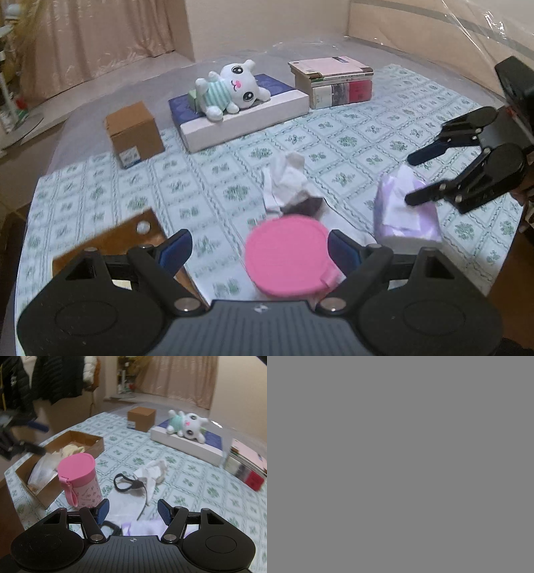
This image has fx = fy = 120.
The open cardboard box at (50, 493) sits 302 mm from the camera.
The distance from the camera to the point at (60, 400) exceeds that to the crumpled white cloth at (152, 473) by 832 mm.
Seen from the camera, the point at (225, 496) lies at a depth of 343 mm.
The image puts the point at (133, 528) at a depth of 214 mm.
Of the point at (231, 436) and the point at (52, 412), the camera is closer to the point at (231, 436).
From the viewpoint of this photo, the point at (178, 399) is 1733 mm away.
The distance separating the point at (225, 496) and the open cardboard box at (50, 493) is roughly 564 mm.
